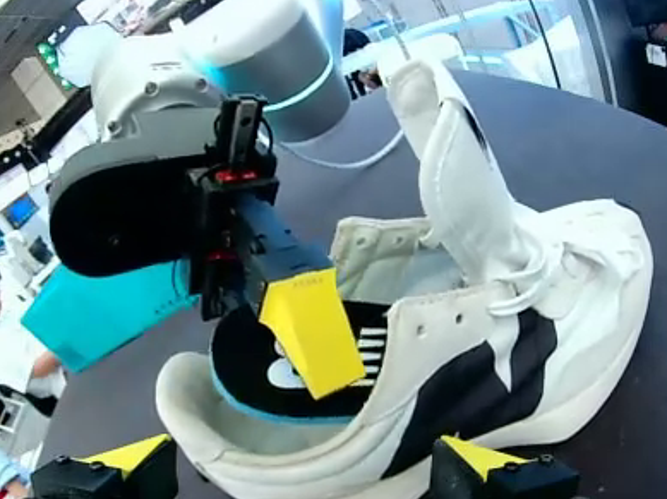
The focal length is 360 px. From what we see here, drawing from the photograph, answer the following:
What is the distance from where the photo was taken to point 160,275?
0.424 metres

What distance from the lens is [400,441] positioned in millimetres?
120

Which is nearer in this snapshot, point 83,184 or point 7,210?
point 83,184

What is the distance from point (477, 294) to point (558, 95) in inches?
21.09

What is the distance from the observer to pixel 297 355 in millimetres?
118

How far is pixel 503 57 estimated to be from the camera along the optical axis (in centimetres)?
180.9

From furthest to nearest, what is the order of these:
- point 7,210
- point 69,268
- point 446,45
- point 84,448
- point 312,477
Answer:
point 7,210 > point 446,45 > point 84,448 > point 69,268 > point 312,477

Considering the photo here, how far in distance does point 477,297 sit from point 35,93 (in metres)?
7.900

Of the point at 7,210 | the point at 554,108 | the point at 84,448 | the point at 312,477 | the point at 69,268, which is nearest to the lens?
the point at 312,477

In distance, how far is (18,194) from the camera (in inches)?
186.79

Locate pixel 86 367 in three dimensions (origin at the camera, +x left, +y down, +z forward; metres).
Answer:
(0.407, 0.182, 0.474)

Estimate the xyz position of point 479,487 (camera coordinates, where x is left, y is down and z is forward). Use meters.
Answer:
(-0.037, 0.056, 0.069)

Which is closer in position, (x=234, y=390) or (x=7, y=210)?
(x=234, y=390)

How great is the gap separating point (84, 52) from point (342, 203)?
502.9 cm

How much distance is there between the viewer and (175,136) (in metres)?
0.164

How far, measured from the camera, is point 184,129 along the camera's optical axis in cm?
17.2

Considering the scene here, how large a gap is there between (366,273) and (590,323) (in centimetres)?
11.1

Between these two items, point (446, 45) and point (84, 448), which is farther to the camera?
point (446, 45)

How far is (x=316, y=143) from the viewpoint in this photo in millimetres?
769

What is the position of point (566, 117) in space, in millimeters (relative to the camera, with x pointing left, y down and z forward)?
(-317, -192, 398)

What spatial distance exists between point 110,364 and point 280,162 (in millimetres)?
548

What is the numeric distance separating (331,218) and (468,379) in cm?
34.4

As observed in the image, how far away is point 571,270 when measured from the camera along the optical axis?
0.133 meters
